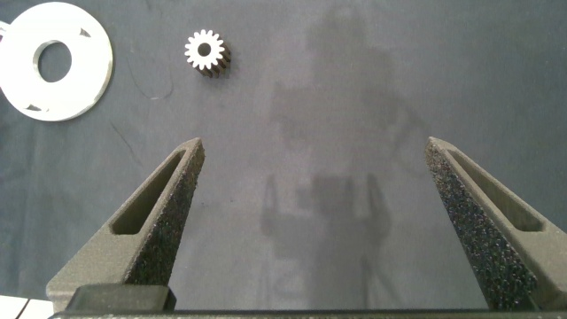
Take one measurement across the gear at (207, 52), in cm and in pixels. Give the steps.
Real span ≈ 3.9 cm
Opposite edges: (195, 67), (220, 38)
Span in the image = sqrt((220 - 195)^2 + (67 - 38)^2) = 38 px
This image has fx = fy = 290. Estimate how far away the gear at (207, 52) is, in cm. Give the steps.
Depth = focal length * real span / span in the image = 290 * 3.9 / 38 = 29.8 cm
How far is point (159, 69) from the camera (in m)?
0.32
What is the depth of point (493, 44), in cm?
29.0
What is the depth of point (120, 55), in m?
0.33
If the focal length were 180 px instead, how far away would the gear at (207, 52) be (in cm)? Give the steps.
Depth = focal length * real span / span in the image = 180 * 3.9 / 38 = 18.5 cm
